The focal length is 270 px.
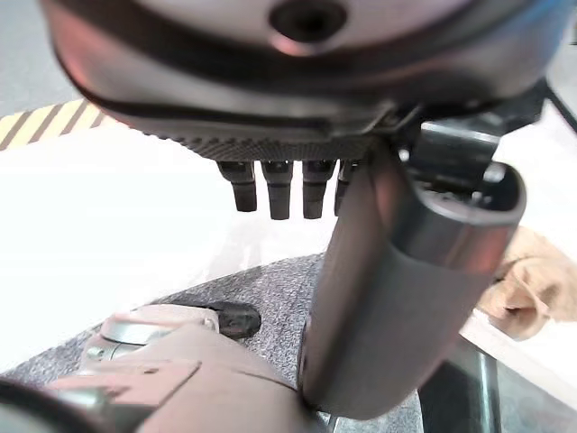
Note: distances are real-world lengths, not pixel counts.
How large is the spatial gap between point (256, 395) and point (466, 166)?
0.334 ft

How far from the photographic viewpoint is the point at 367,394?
0.279 feet

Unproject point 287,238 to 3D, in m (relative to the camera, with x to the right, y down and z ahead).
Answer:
(-0.035, 0.026, 0.638)

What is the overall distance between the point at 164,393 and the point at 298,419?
1.94 inches

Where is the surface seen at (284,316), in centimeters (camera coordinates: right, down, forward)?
(-3.9, 19.6, 60.2)

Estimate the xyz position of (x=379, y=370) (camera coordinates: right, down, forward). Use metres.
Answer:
(0.022, 0.041, 0.079)

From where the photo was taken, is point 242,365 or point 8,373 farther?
point 8,373

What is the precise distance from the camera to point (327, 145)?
0.074 m

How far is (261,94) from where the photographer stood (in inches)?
2.11

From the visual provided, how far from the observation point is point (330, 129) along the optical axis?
6.1 centimetres

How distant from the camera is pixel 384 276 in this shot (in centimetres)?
6.4

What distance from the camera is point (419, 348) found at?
0.071 metres

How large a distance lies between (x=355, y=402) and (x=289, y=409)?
0.097ft

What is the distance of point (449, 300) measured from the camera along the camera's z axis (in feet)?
0.208

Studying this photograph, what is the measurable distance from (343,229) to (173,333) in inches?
5.39

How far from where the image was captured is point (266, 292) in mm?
605

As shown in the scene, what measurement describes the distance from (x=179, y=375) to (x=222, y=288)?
0.504 m

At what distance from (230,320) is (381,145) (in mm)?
535

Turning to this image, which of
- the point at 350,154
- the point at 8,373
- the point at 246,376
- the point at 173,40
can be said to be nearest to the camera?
the point at 173,40

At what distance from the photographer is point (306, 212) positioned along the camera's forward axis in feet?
0.528

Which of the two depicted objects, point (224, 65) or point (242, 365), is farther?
point (242, 365)

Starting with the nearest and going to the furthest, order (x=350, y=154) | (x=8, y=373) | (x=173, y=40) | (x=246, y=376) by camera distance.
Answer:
(x=173, y=40) → (x=350, y=154) → (x=246, y=376) → (x=8, y=373)

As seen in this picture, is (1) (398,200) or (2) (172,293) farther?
(2) (172,293)
